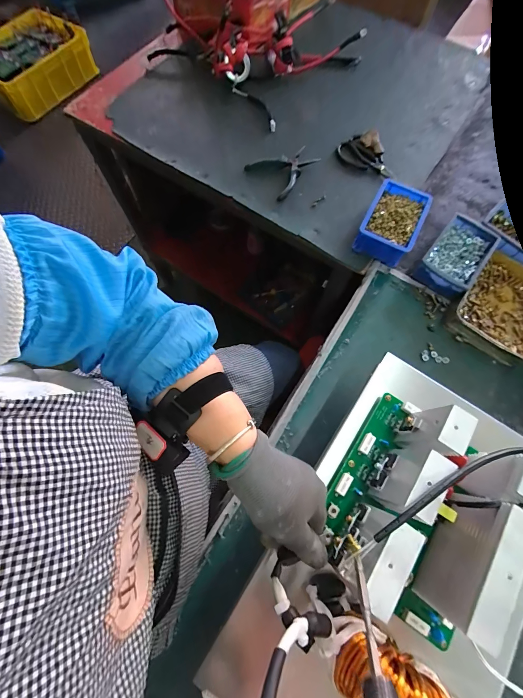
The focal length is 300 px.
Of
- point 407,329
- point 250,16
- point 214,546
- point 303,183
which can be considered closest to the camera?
point 214,546

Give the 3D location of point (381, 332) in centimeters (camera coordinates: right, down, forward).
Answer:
(21.2, -3.0, 53.8)

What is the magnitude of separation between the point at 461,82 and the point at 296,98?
446 mm

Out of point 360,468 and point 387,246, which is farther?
point 387,246

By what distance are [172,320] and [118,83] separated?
853 millimetres

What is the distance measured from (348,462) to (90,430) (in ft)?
0.873

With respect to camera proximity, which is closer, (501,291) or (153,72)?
(501,291)

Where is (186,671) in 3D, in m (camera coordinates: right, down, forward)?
(-0.091, 0.394, 0.370)

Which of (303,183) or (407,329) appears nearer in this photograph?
(407,329)

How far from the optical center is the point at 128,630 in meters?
0.217

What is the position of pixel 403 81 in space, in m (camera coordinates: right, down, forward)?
(0.362, -0.682, 0.773)

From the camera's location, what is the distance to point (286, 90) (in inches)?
28.99

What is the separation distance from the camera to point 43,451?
0.163 metres

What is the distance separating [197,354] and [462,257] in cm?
55.6

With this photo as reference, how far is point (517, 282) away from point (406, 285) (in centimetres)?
20.6

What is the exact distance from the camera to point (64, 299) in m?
0.213

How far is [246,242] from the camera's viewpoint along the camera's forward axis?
1207mm

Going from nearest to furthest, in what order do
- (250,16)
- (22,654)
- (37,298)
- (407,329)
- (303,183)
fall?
(22,654) < (37,298) < (407,329) < (303,183) < (250,16)

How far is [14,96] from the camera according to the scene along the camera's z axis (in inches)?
57.35

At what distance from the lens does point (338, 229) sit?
2.004 feet

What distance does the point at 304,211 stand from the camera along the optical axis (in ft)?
2.037

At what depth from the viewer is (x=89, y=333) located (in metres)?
0.231

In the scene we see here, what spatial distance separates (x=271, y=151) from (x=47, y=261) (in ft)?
2.003
